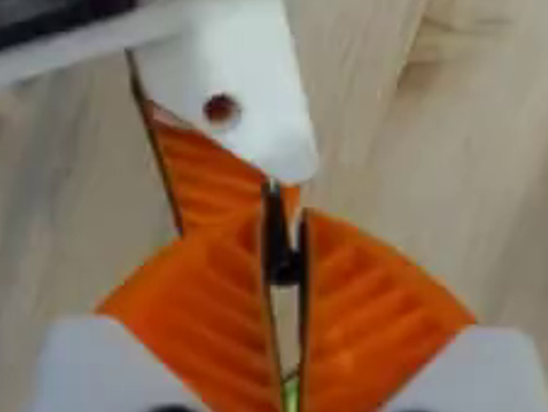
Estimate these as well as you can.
### What's the range from the camera to pixel <81, 201>? [cm]
about 41.5 centimeters

### pixel <444, 6> vs pixel <52, 37>, which is further away
pixel <444, 6>

### How far from the camera would you say pixel <215, 91> is? [cm]
about 22.6 centimeters

### What's the camera depth reading for pixel <191, 93>? [cm]
about 22.4 centimeters

### ok so pixel <149, 37> and pixel <502, 386>, which one is further away from the camera in this shot
pixel <149, 37>

